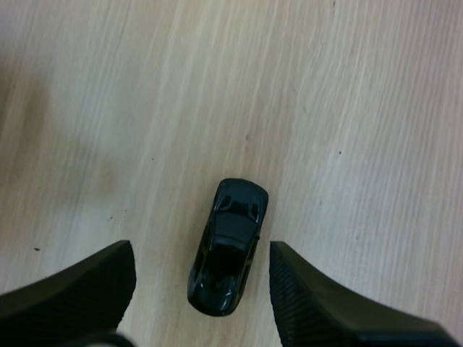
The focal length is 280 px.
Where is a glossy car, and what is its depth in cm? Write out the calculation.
Pixel: (228, 246)
Edges: (206, 313), (249, 181)
Size in the image = √((249 - 206)² + (313 - 181)²) = 139 px
Actual size ≈ 6.7 cm
Distance from the camera = focal length × actual size / size in the image = 280 × 6.7 / 139 = 13.5 cm
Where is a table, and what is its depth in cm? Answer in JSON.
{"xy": [362, 108], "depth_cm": 15.6}
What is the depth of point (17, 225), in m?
0.15
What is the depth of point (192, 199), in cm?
15.3
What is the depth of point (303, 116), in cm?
15.6
